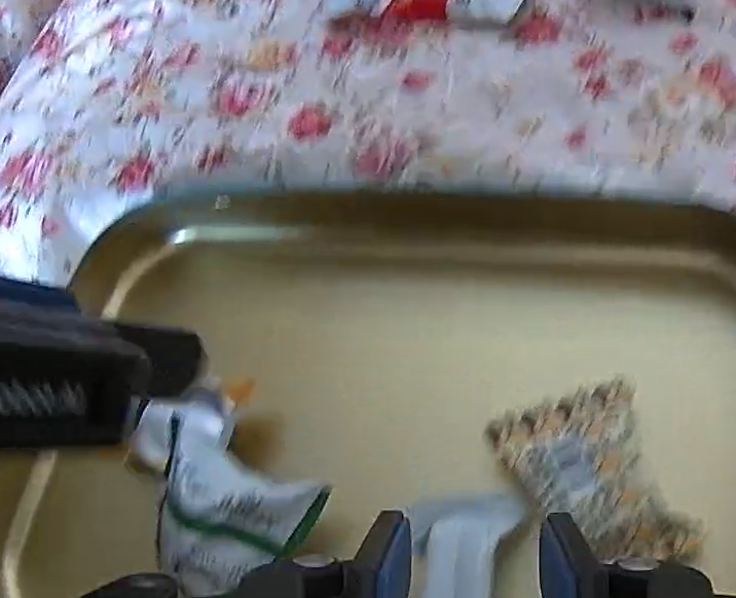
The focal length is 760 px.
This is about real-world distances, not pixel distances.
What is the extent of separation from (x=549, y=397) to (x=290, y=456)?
10.2cm

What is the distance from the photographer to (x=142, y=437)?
11.86 inches

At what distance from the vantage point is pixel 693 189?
27.7 centimetres

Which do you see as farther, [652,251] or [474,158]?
[474,158]

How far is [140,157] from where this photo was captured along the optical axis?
0.39m

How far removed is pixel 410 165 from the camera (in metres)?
0.33

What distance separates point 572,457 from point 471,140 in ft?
0.48

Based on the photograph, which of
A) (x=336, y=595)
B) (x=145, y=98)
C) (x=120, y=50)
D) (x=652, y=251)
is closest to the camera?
(x=336, y=595)

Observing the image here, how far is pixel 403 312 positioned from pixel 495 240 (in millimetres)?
47

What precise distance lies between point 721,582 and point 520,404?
0.10m

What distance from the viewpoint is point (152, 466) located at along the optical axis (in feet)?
0.98

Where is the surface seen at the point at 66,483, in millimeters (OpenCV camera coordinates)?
(-137, 80, 318)

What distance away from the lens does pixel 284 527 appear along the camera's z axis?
0.26m

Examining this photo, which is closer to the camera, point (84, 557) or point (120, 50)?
point (84, 557)

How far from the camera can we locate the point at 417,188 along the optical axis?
30.7 cm

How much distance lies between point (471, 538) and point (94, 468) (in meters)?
0.18

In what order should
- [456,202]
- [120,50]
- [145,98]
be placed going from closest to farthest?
[456,202], [145,98], [120,50]

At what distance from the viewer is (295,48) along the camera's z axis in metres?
0.40

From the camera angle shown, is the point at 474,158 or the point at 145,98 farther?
the point at 145,98

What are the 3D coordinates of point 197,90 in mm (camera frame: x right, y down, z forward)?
(-96, -115, 408)

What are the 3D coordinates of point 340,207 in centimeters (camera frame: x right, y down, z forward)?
(-1.2, -4.0, 33.0)

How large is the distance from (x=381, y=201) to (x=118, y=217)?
13.6 cm

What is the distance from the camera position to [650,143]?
29.5cm
